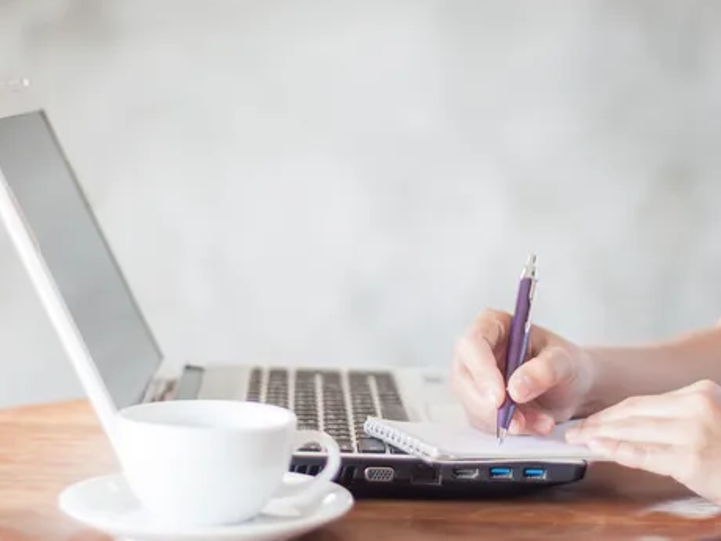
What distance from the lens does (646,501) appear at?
3.23 ft

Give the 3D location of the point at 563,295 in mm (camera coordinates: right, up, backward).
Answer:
(331, -41, -2127)

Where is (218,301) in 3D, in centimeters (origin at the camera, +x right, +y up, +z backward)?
(-23, -5, -209)

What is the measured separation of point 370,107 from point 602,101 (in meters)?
0.37

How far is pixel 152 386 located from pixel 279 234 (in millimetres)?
780

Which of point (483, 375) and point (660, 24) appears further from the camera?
point (660, 24)

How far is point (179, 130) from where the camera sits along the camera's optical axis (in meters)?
2.06

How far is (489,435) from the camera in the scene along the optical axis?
1028mm

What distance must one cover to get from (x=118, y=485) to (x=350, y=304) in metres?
1.26

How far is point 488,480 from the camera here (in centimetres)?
94

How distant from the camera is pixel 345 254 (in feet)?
6.91

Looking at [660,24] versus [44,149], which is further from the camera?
[660,24]

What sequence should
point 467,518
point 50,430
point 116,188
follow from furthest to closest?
point 116,188, point 50,430, point 467,518

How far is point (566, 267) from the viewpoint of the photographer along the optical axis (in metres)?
2.12

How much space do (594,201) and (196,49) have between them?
0.68 m

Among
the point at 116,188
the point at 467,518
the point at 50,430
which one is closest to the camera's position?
the point at 467,518

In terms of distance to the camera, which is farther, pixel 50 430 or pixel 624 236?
pixel 624 236

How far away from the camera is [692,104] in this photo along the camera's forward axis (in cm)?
211

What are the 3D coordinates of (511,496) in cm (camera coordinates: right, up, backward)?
(11, -17, -98)

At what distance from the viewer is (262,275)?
2.10m

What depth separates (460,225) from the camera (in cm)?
211

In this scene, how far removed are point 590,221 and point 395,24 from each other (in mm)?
447

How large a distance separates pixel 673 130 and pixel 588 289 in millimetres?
290
